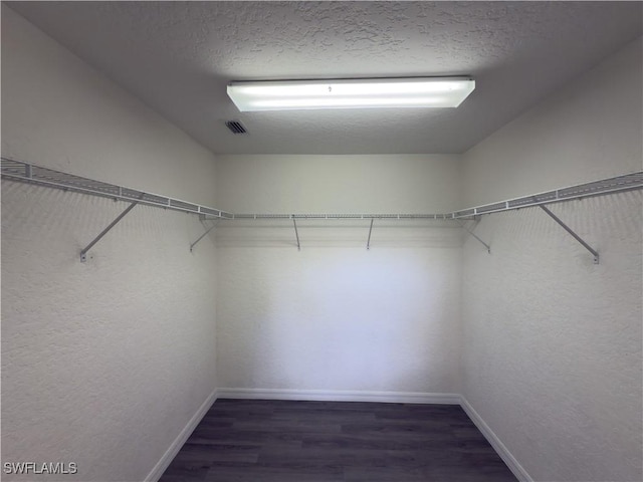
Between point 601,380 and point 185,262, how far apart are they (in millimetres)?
2514

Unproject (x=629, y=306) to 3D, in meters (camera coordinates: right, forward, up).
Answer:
(1.29, 1.08, -0.27)

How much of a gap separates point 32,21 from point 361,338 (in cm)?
278

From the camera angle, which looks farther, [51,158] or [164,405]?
[164,405]

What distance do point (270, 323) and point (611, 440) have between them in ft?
7.39

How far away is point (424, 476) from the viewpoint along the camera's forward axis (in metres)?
1.73

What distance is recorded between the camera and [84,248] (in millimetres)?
1193

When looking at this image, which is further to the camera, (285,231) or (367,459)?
(285,231)

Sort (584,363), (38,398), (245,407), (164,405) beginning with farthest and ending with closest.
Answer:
(245,407) > (164,405) > (584,363) > (38,398)

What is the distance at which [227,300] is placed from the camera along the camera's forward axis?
2539mm

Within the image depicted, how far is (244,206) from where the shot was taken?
2.54 meters

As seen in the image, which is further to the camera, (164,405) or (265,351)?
(265,351)

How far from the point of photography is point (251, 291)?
2.53 meters

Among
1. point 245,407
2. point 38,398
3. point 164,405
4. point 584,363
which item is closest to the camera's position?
point 38,398

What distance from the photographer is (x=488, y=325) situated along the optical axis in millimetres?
2021

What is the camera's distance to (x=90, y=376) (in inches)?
48.1

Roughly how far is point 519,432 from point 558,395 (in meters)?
0.50

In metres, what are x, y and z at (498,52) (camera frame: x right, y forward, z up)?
(0.77, 1.13, 0.82)

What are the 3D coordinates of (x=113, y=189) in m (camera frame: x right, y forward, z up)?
(-0.91, 1.13, 0.23)

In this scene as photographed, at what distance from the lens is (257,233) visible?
254 centimetres

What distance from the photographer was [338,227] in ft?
8.24

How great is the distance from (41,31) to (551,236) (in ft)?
8.41

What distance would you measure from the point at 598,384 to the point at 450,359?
137 centimetres
